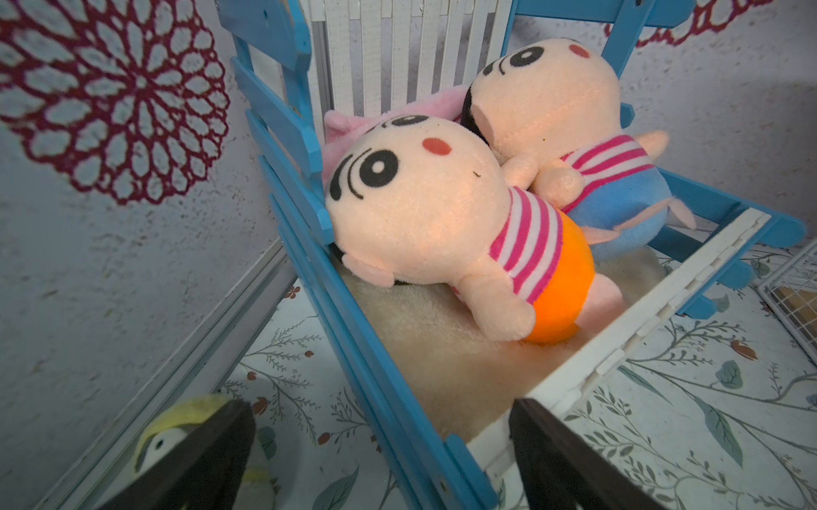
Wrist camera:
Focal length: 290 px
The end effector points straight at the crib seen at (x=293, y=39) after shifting 3.0 cm left and 10.3 cm up.
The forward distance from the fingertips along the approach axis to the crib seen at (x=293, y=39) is 4.5 cm.
